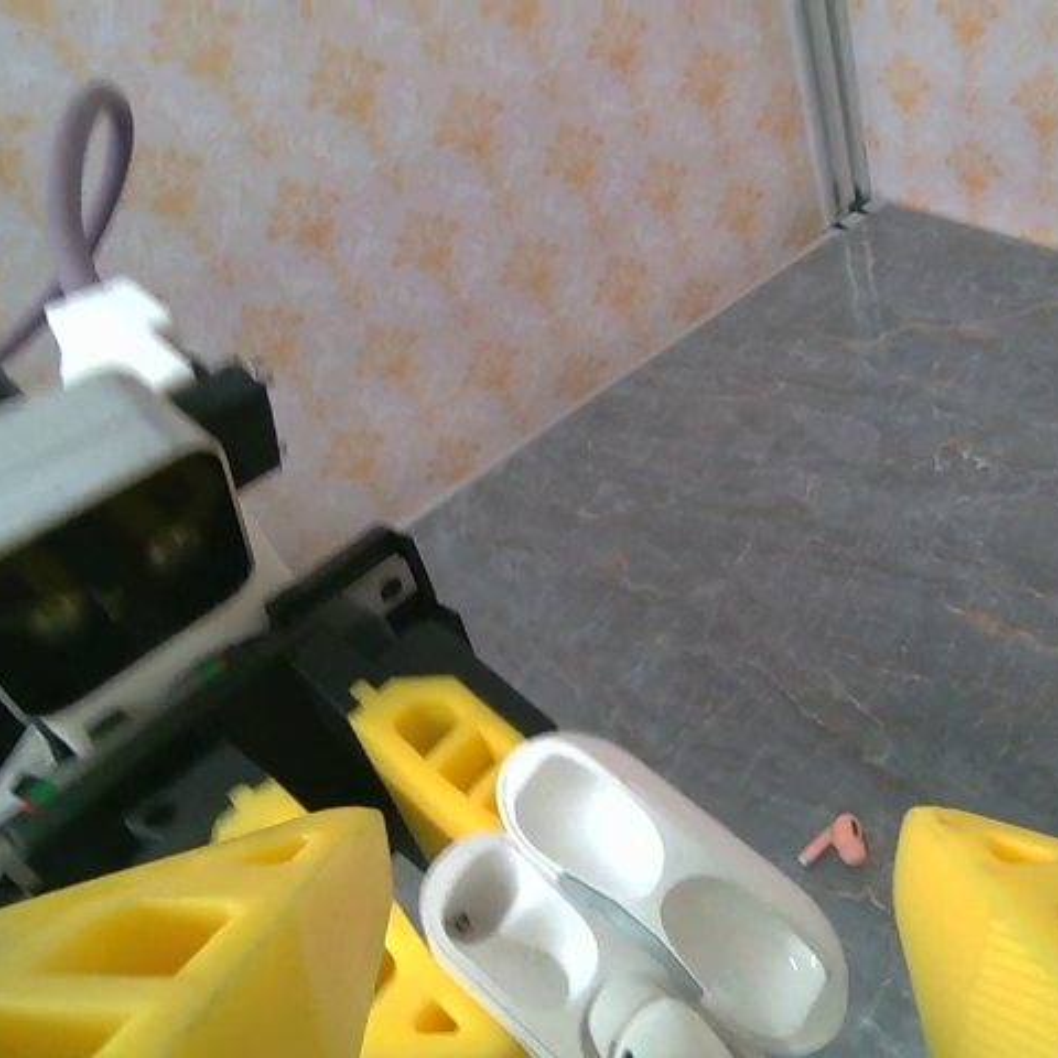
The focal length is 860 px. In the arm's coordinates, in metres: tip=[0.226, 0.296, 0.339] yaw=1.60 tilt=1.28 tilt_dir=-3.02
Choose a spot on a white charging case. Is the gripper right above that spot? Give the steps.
White charging case: at (558, 959)
Going straight down, the gripper lands at: (737, 982)
Offset right in the image ≈ -0.026 m
Offset up in the image ≈ 0.005 m
Image right, in the arm's axes = (cos(yaw), sin(yaw)) = (cos(1.60), sin(1.60)) = (-0.029, 1.000)
Image up, in the arm's axes = (-sin(yaw), cos(yaw)) = (-1.000, -0.029)
Move = offset right × image right + offset up × image up = -0.026 × (-0.029, 1.000) + 0.005 × (-1.000, -0.029) = (-0.004, -0.026) m
Target = tip + move = (0.226, 0.296) + (-0.004, -0.026) = (0.222, 0.270) m
Distance to move = √((-0.004)² + (-0.026)²) = 0.026 m
Lined up (within 0.02 m)? 0.026 ≥ 0.02, so no
